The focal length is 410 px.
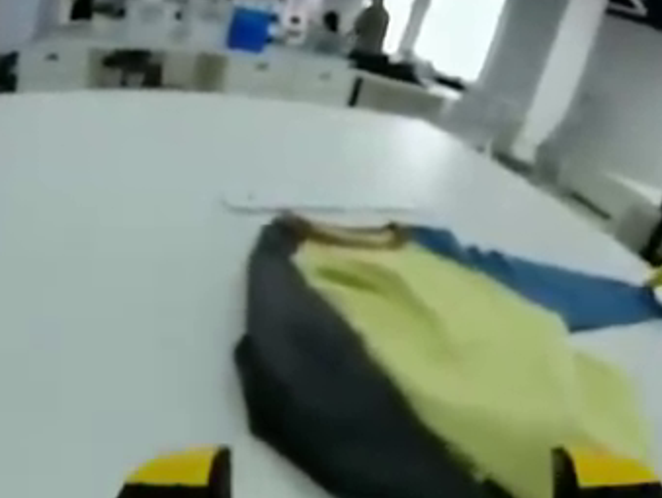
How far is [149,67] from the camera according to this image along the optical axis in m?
4.00

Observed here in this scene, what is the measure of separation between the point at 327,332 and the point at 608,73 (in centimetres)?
529.7

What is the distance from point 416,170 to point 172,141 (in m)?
0.41

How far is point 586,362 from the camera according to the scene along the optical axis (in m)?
0.29

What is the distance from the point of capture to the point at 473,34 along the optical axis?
4.80 m

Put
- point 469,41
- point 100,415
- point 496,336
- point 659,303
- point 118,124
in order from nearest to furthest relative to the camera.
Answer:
point 100,415, point 496,336, point 659,303, point 118,124, point 469,41

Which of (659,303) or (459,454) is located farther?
(659,303)

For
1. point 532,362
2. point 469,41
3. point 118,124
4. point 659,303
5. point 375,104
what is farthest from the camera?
point 469,41

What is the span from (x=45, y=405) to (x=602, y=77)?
546.1 centimetres

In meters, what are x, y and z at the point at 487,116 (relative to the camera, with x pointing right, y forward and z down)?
(1.053, 2.632, -0.939)

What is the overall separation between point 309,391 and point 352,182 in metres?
0.41

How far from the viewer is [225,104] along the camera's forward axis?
854 mm

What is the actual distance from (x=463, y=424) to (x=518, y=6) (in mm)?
4949

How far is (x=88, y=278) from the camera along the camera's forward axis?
0.28 m

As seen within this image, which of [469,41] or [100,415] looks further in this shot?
[469,41]

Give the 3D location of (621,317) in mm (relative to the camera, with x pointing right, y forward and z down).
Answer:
(355, 415, 80)

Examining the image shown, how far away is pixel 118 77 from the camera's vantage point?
12.613 ft

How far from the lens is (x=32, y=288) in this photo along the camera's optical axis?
0.25 m

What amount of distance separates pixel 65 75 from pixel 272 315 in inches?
83.49

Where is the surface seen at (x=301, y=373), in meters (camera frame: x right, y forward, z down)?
(-0.017, 0.223, 0.068)

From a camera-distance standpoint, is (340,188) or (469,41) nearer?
(340,188)

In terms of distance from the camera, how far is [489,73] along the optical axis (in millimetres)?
4183

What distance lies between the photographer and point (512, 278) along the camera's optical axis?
16.86 inches
